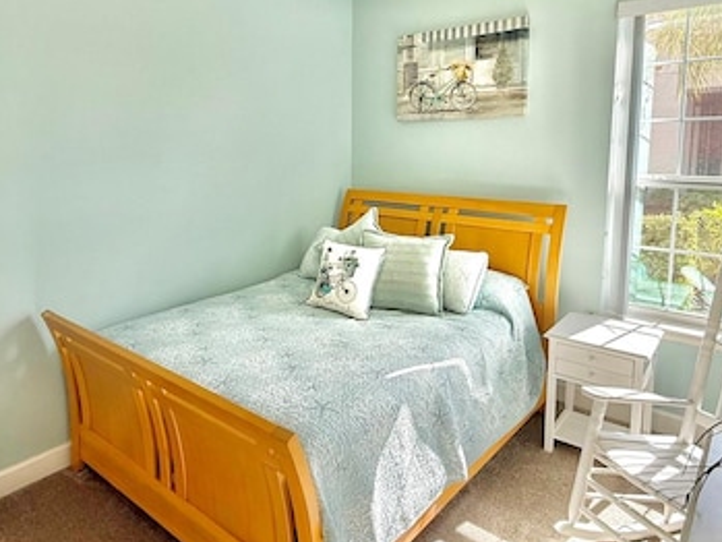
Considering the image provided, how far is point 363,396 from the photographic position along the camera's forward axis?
1934 millimetres

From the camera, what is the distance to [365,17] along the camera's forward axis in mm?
3574

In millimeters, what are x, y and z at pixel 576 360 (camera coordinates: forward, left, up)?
(2726, -973, -388)

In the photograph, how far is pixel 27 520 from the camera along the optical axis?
7.26ft

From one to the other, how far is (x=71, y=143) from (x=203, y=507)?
1616 mm

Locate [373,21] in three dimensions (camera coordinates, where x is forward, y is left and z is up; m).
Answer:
(3.55, -0.08, 1.73)

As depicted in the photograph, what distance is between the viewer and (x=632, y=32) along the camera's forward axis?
9.04 ft

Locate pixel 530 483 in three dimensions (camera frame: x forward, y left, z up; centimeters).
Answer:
(269, -73, -92)

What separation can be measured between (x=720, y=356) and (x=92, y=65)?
320 cm

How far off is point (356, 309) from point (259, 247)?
0.92 m

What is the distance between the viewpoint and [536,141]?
309cm

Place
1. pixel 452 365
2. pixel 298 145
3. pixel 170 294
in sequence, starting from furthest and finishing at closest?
1. pixel 298 145
2. pixel 170 294
3. pixel 452 365

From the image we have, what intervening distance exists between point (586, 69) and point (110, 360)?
270 cm

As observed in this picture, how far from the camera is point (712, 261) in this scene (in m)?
2.83

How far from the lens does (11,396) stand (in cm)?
227

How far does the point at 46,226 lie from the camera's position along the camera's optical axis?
224 cm

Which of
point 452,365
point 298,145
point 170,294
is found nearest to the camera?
point 452,365

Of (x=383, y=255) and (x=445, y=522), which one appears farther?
(x=383, y=255)

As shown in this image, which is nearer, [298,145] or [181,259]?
[181,259]

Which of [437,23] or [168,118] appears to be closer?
[168,118]

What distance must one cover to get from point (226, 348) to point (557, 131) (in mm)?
2105

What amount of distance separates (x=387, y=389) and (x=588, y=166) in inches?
69.6

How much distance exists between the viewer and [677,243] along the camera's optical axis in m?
2.89
